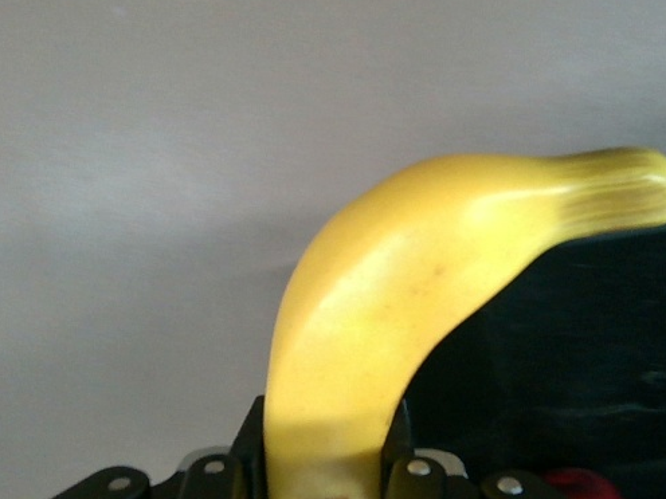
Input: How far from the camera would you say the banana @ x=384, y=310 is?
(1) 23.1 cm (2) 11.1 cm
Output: 2
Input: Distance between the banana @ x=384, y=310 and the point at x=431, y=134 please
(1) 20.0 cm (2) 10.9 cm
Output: 1
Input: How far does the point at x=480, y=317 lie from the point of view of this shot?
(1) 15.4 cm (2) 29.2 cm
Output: 2
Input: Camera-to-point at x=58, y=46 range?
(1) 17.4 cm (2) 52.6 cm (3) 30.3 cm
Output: 3
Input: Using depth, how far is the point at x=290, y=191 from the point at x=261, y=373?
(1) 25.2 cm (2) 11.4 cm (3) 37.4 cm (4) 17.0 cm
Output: 2
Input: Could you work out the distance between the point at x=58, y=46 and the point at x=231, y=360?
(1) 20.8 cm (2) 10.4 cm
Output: 1
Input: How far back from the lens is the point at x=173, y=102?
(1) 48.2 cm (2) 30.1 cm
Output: 2
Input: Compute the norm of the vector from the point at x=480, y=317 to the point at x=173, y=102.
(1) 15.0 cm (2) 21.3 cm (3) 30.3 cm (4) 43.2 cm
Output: 2
